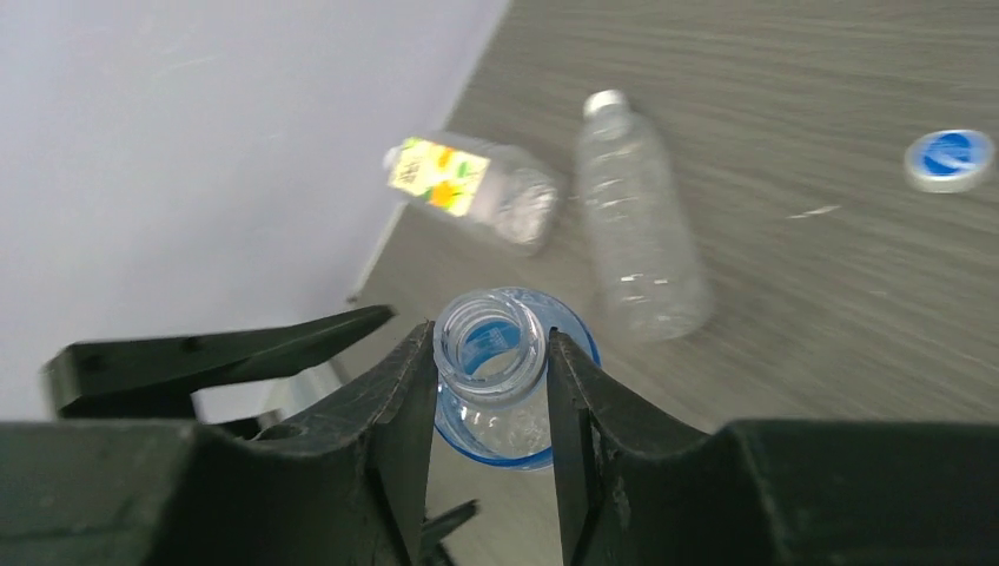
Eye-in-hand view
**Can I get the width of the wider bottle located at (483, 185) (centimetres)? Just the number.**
7.4

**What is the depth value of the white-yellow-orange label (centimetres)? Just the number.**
45.4

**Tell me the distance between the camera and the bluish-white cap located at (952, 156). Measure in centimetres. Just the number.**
25.9

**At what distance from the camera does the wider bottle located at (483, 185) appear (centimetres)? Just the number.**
41.2

